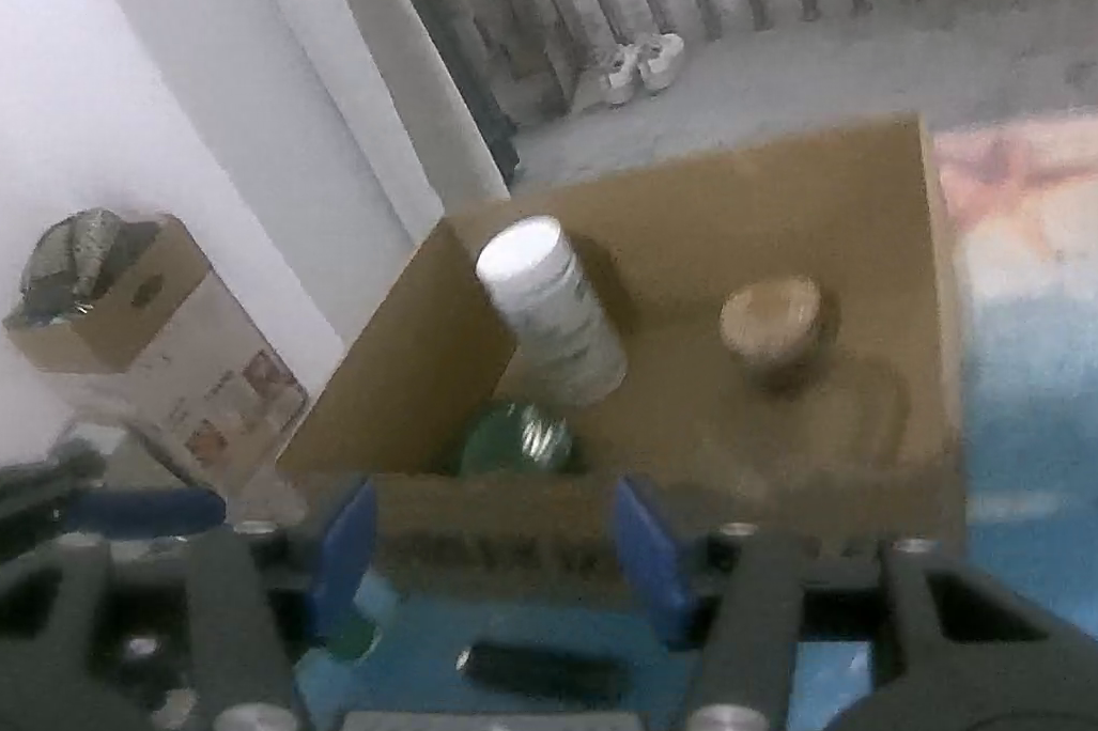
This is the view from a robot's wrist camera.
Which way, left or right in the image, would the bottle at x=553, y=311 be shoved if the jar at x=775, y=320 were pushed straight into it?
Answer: Left.
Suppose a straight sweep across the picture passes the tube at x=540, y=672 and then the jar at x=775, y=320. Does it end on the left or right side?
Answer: Right.
